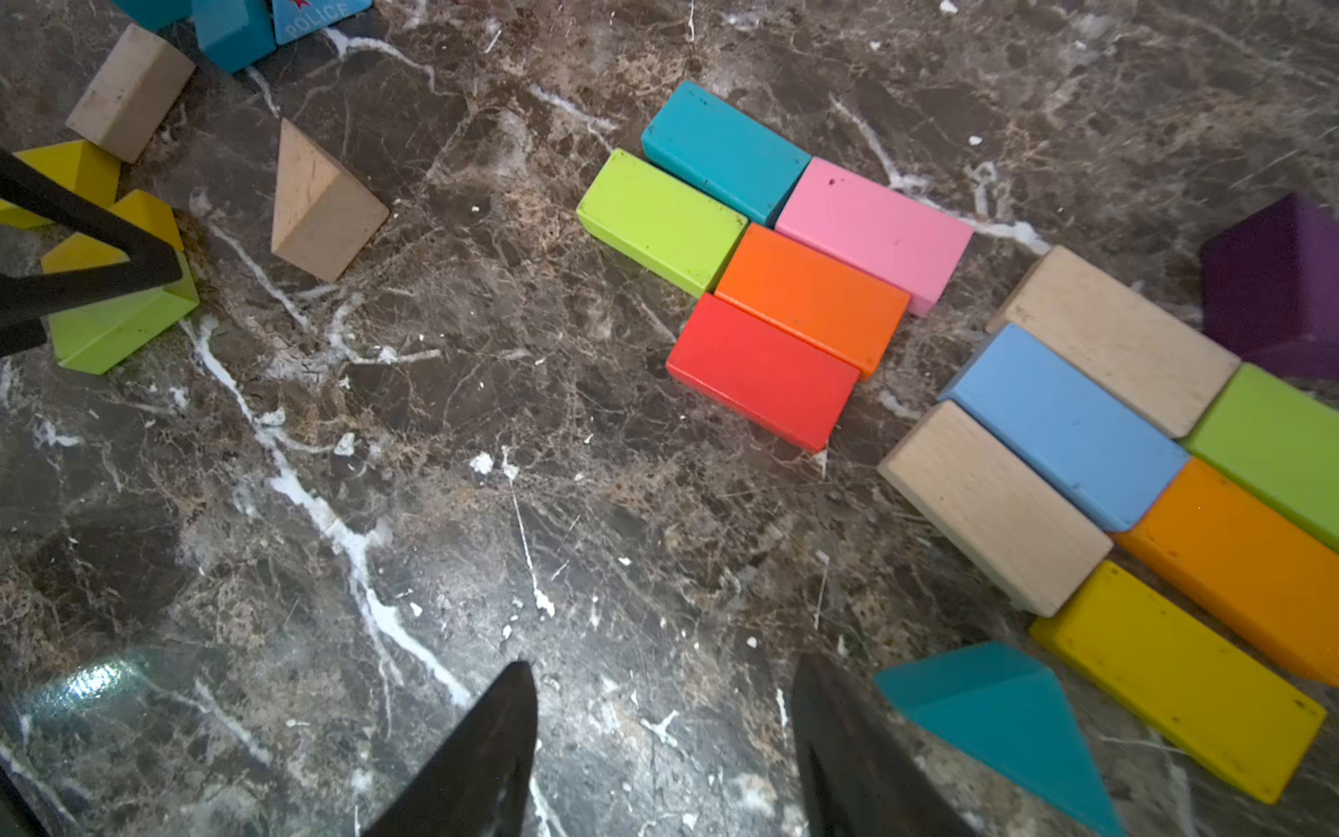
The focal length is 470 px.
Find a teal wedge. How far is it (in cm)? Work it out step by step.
Position in the image: (999, 717)
Endpoints: (992, 769), (1052, 671)
Size in pixels = sqrt((1052 - 992)^2 + (769 - 671)^2) = 115 px
True size: about 2.8 cm
Depth = focal length * true size / size in pixels = 470 * 2.8 / 115 = 11.4 cm
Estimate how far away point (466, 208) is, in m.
0.207
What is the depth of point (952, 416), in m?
0.149
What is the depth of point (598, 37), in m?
0.210
